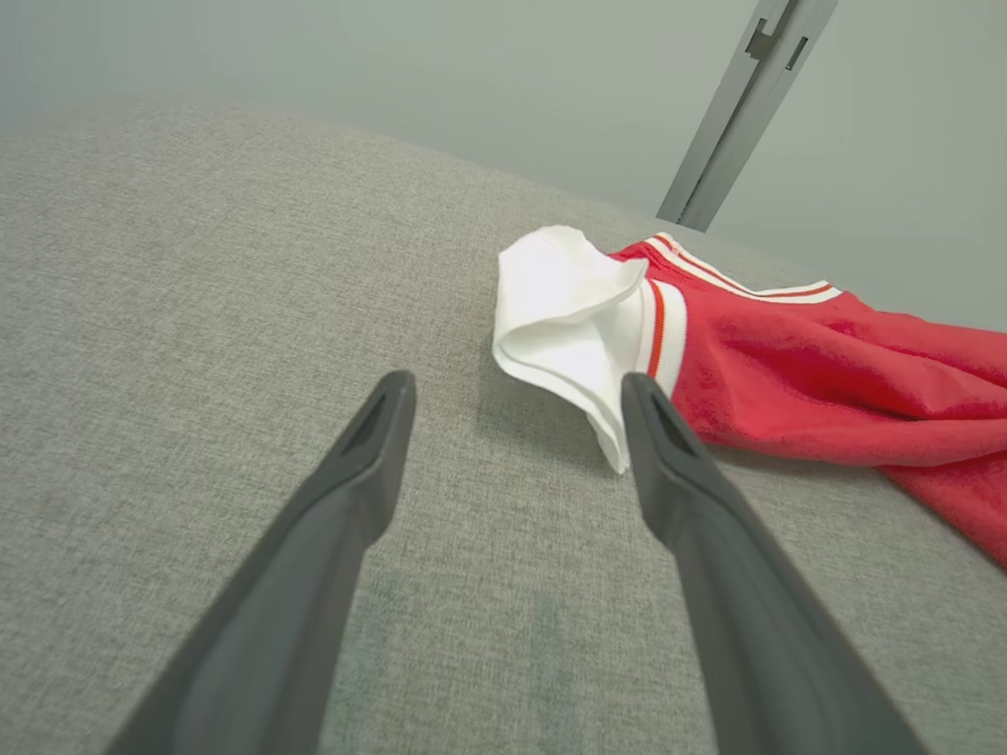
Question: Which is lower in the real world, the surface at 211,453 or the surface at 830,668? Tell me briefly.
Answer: The surface at 211,453 is lower.

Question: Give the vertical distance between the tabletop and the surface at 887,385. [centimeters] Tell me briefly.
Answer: It's 3.4 cm up.

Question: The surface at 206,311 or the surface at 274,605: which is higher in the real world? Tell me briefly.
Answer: It's the surface at 274,605.

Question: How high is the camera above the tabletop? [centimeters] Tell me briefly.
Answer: The camera is at 15.0 cm.

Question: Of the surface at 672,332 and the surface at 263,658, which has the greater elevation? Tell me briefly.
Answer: It's the surface at 263,658.

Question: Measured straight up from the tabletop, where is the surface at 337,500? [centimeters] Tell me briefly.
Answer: Its height is 8.1 cm.

